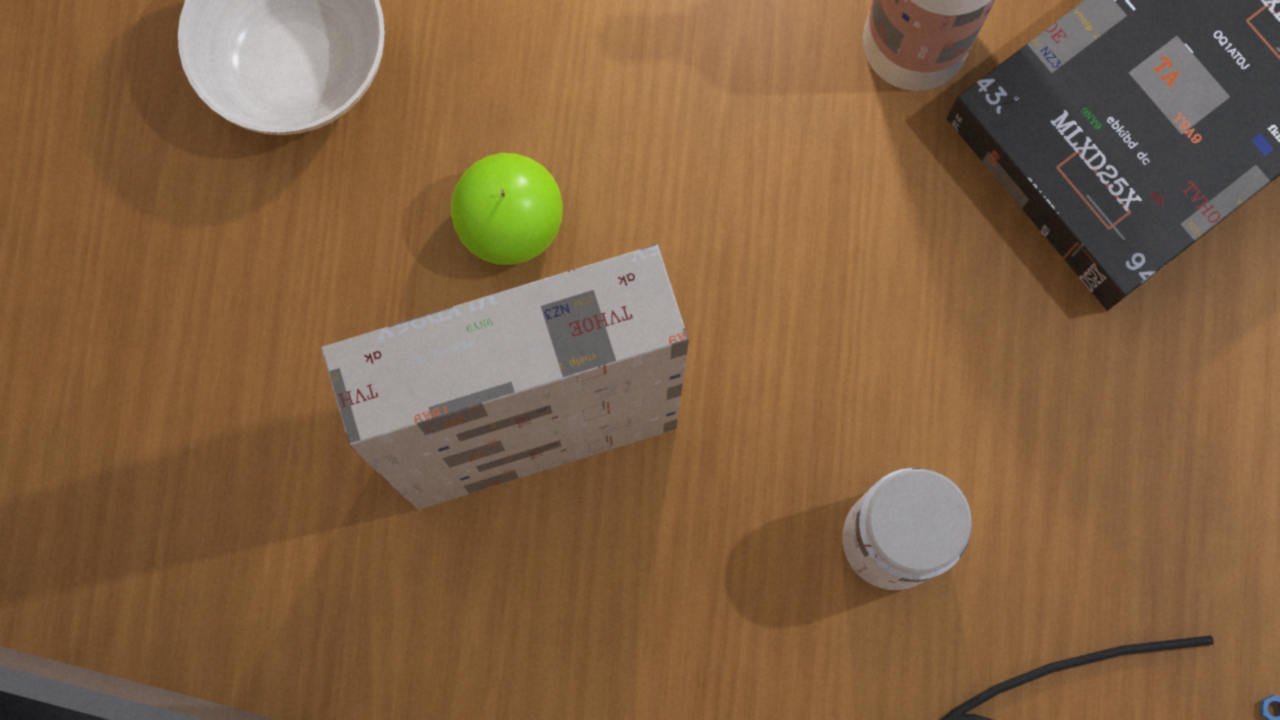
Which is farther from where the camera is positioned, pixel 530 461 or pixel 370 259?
pixel 370 259

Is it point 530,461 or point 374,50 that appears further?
point 374,50

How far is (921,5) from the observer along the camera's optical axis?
1219mm

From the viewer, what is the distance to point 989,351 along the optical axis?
1335 mm

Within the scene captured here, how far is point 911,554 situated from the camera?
3.877 feet

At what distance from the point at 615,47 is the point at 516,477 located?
1.040 feet

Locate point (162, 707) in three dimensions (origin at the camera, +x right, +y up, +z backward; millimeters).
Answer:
(-269, -196, -1085)

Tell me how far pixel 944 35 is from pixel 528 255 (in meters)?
0.31

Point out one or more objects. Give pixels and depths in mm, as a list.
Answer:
- box (515, 379): 1005 mm
- nut (1265, 707): 1283 mm

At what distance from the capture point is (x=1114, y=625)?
130.1 cm

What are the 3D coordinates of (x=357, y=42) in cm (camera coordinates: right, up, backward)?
(-20.0, 22.4, -136.1)

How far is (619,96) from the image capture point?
1.37m

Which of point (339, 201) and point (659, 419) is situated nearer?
point (659, 419)

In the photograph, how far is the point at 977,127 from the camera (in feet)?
4.34

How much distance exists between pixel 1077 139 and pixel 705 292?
0.27 metres

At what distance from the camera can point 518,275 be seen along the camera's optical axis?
4.409 ft

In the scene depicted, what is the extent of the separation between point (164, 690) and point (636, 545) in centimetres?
32.8

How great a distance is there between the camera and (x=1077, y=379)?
4.368 feet
